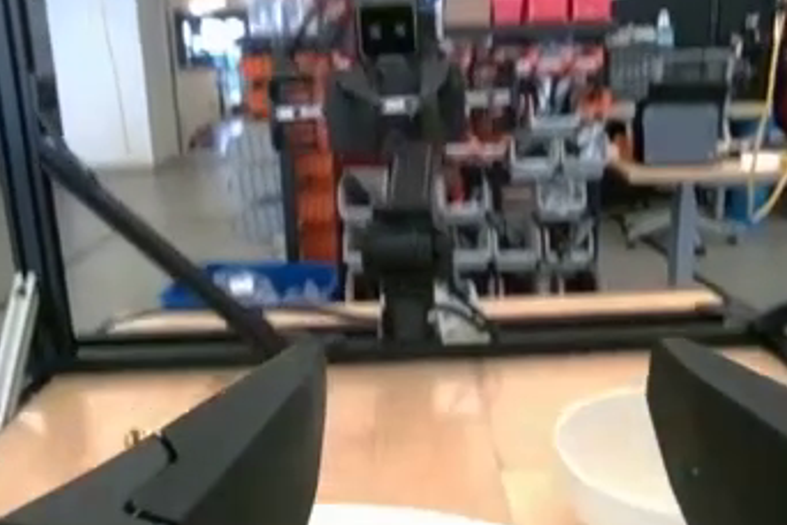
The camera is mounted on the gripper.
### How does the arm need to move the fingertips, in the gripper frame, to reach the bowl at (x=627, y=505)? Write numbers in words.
Right four inches, down eight inches, forward nine inches

